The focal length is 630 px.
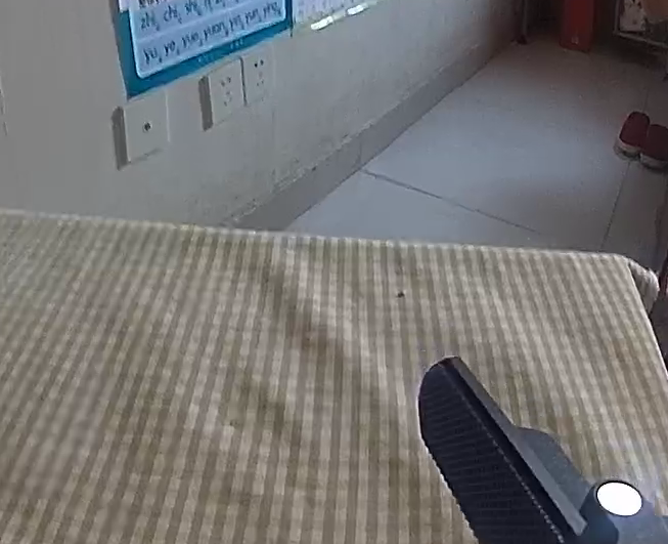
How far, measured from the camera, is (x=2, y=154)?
2.167 ft

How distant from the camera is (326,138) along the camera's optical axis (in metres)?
1.316

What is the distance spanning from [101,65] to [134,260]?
43.1 centimetres

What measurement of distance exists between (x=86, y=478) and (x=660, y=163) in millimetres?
1628

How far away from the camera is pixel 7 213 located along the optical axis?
1.531 ft

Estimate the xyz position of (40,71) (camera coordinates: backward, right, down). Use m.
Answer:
(-0.660, -0.343, -0.238)

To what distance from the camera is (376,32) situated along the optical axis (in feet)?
4.430

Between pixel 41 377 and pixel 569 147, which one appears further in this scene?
pixel 569 147

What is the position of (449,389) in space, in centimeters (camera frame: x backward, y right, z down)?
(-10.3, 2.0, 2.0)

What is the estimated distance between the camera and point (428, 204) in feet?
4.529

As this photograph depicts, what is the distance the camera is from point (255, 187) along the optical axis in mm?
1149

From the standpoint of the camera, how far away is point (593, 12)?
7.170 feet

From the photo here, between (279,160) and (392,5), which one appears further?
(392,5)

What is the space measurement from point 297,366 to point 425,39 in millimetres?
1415

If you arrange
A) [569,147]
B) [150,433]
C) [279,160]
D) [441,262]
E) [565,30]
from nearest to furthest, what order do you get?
[150,433] → [441,262] → [279,160] → [569,147] → [565,30]

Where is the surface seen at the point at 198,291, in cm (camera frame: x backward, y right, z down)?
(-41.3, -8.9, 1.3)

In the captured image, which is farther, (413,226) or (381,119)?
(381,119)

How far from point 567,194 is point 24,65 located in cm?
123.0

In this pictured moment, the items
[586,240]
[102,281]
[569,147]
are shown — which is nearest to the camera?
[102,281]

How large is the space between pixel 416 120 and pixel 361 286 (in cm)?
135.7

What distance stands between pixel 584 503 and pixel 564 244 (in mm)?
1293

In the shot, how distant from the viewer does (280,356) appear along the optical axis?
37.1 cm

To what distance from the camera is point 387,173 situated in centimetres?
147.0
